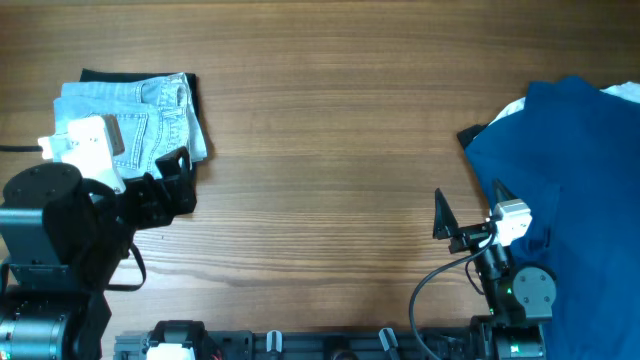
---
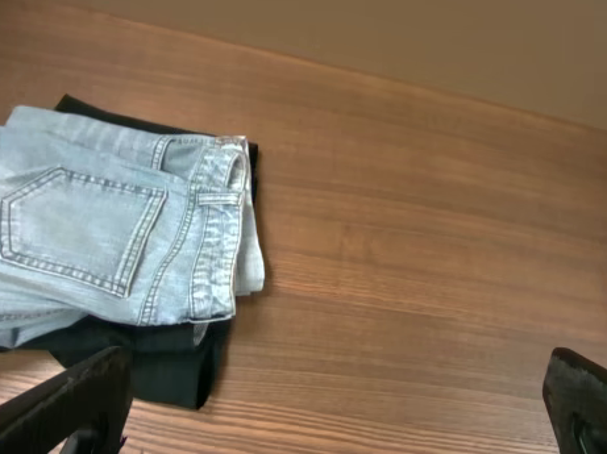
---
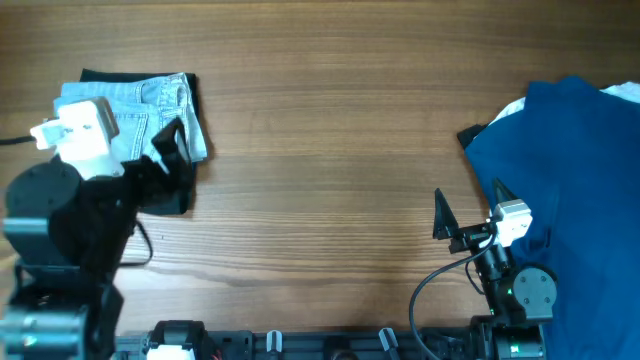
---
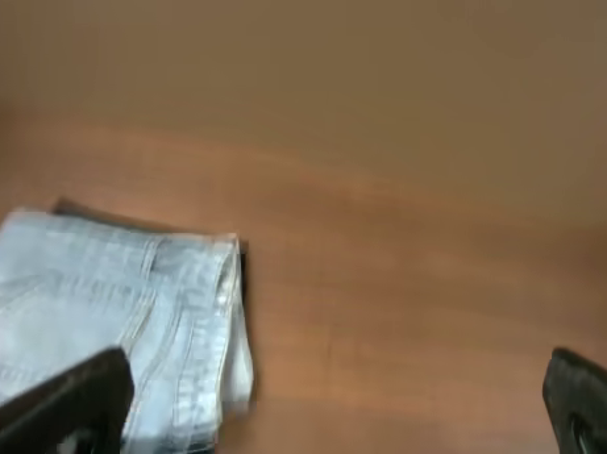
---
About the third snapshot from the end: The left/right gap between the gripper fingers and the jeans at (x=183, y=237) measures 166mm to the left.
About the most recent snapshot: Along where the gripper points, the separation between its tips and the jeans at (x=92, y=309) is 272mm.
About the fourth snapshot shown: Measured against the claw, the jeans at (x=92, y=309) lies left.
